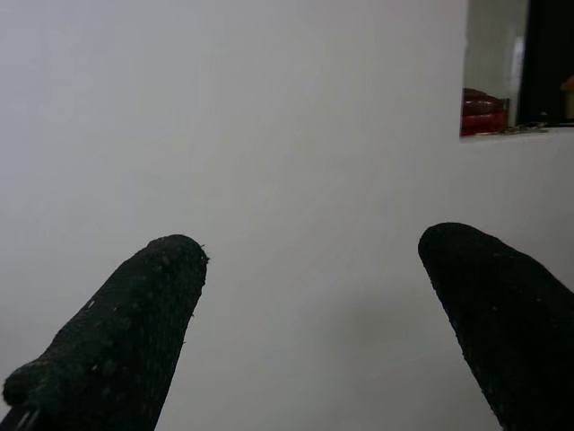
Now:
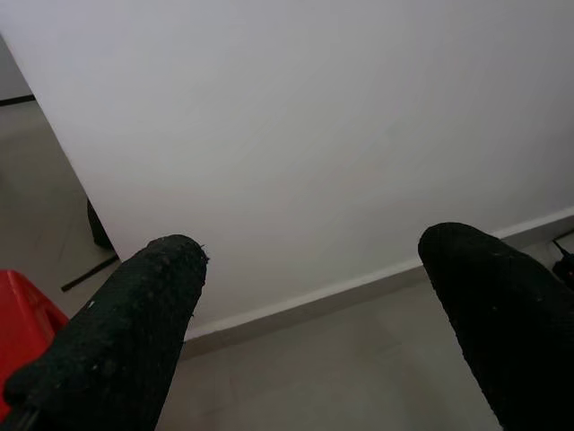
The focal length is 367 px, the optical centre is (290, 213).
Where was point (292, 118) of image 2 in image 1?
[234, 347]
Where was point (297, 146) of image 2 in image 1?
[242, 369]
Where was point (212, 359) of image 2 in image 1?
out of view
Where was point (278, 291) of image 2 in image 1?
out of view
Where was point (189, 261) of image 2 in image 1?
on the gripper
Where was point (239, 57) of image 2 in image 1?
hidden
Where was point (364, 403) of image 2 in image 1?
out of view
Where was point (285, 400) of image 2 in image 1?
out of view
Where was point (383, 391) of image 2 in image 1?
out of view
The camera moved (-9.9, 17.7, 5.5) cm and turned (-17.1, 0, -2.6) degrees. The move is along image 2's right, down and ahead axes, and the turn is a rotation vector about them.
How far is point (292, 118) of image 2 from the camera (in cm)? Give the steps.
Same point in image 1: (234, 347)
Lens distortion: small
With the camera's turn undone = (234, 347) rotated by (17.1, 0, 2.6) degrees = (234, 230)
Disparity in y = 230 - 118 = 112 px
Pixels from centre = 230 - 213 = 17 px
Depth = (focal length * move down - pixels from centre * move ahead) / disparity = (367 * 17.7 - 17 * 5.5) / 112 = (6495.9 - 93.5) / 112 = 6402.4 / 112 = 57.2 cm
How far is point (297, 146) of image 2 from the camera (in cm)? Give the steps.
Same point in image 1: (242, 369)
Lens distortion: small
With the camera's turn undone = (242, 369) rotated by (17.1, 0, 2.6) degrees = (241, 249)
Disparity in y = 249 - 146 = 103 px
Pixels from centre = 249 - 213 = 36 px
Depth = (focal length * move down - pixels from centre * move ahead) / disparity = (367 * 17.7 - 36 * 5.5) / 103 = (6495.9 - 198) / 103 = 6297.9 / 103 = 61.1 cm
